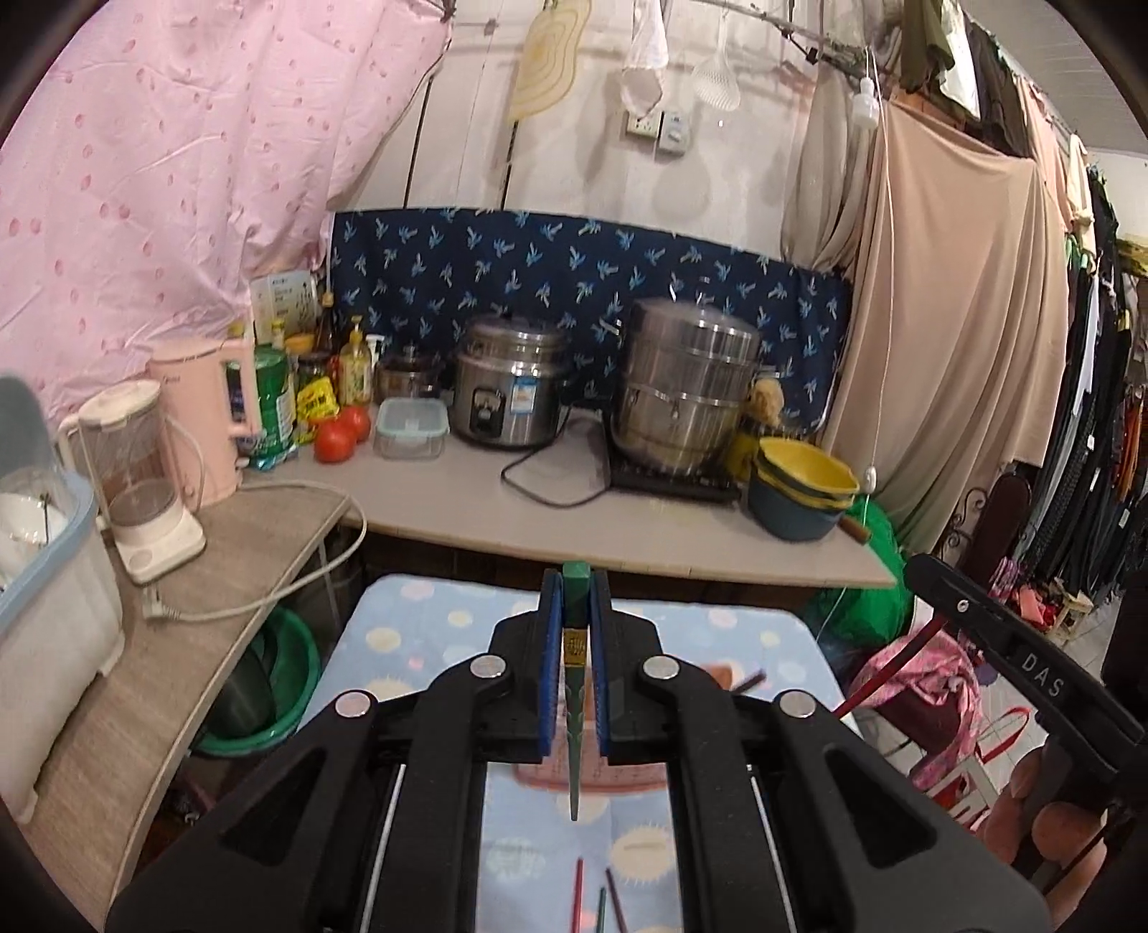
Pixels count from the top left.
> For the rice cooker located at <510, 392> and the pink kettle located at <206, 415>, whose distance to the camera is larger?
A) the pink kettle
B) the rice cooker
B
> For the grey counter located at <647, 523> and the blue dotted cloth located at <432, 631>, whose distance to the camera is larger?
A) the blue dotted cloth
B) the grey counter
B
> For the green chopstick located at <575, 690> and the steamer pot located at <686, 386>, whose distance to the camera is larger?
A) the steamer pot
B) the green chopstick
A
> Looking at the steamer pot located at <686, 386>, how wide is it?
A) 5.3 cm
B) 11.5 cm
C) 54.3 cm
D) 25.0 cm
D
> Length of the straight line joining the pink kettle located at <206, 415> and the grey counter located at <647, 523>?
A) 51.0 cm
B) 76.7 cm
B
